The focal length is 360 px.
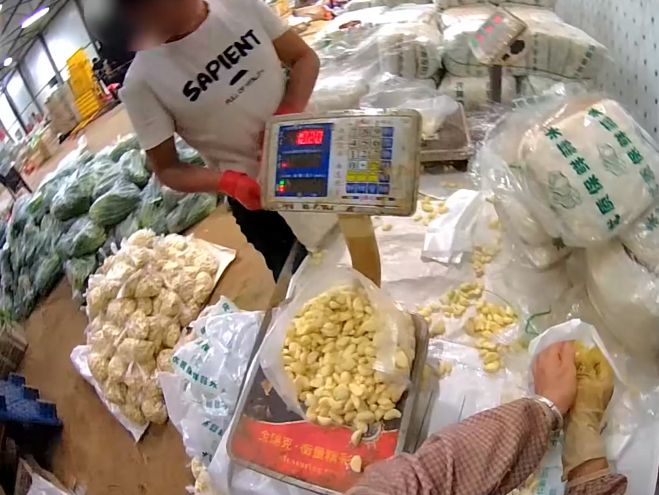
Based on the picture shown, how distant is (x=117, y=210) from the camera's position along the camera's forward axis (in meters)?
2.231

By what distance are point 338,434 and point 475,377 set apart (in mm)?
273

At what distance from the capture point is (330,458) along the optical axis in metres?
0.472

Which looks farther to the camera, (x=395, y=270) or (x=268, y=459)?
(x=395, y=270)

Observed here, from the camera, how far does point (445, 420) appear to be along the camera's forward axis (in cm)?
53.0

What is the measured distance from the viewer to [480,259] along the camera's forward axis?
739 mm

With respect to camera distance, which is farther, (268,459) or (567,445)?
(268,459)

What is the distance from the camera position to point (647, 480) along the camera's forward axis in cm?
31.2

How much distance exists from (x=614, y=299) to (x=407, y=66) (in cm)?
105.9

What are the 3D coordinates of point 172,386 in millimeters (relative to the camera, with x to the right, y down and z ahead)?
(-520, 417, 987)

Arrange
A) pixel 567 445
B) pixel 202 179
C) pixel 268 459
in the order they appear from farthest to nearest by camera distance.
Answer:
pixel 202 179, pixel 268 459, pixel 567 445

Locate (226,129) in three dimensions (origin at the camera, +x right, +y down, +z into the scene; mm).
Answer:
(-249, -273, 772)

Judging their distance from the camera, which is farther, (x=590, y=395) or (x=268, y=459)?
(x=268, y=459)

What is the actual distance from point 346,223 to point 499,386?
0.406 metres

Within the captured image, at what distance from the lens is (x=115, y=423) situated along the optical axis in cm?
152.9

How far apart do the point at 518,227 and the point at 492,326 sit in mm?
219

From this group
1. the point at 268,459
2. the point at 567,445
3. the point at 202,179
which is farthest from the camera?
the point at 202,179

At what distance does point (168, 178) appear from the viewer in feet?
2.684

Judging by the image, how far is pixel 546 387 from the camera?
343mm

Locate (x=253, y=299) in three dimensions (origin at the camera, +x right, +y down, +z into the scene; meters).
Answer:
(-0.423, 0.275, 1.915)

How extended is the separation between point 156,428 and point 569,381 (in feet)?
5.884

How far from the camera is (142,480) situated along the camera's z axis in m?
1.291

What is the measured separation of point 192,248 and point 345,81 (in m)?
1.361
